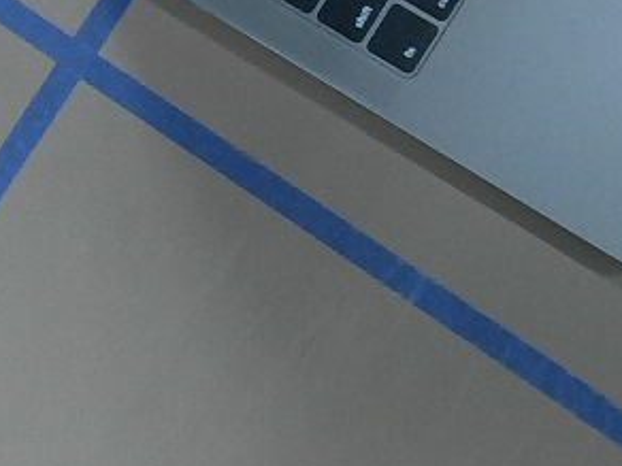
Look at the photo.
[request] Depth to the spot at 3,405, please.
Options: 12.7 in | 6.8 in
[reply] 12.7 in
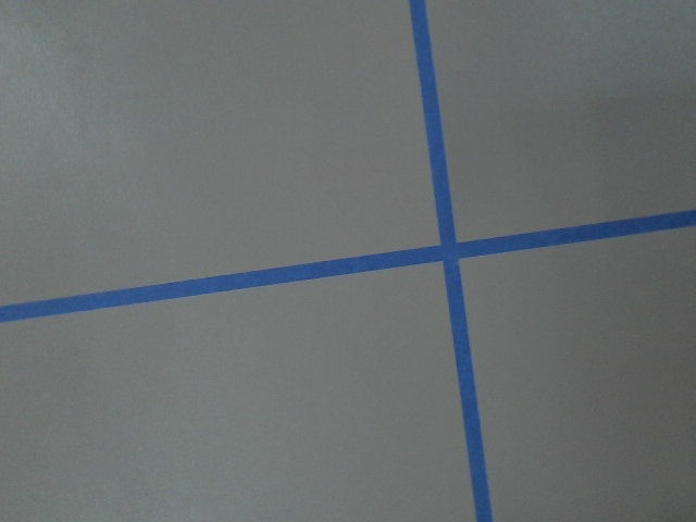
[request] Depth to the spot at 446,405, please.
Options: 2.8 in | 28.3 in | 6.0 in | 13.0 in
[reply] 13.0 in
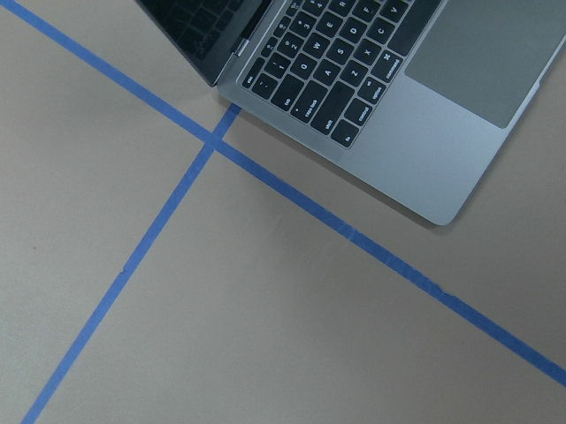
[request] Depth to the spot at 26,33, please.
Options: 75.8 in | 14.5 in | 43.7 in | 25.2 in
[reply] 14.5 in
